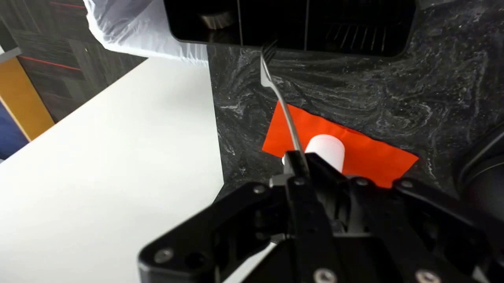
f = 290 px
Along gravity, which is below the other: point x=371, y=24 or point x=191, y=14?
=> It's point x=371, y=24.
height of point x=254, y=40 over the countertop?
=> Its height is 0.100 meters.
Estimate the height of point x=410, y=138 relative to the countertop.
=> It's 0.000 meters up.
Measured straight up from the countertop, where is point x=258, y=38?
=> It's 0.092 meters up.
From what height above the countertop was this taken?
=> It's 0.401 meters up.
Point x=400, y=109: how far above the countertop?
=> Its height is 0.000 meters.
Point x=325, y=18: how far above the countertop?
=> Its height is 0.017 meters.
